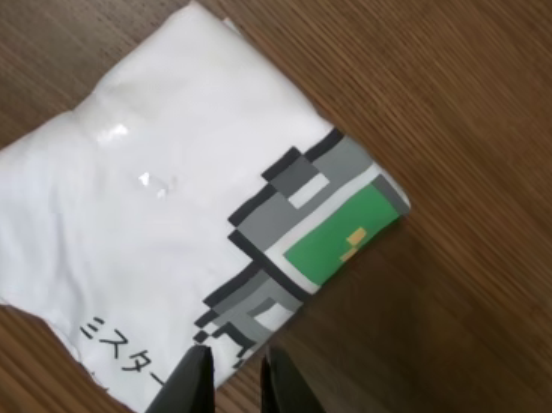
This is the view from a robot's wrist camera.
In the approach direction, what's the distance between the fingertips and the folded white printed T-shirt near (152, 242) (inches)? Number only.
Answer: 4.7
How far do I shift left or right to line up with the folded white printed T-shirt near (152, 242) (inches)?
Answer: left by 1.6
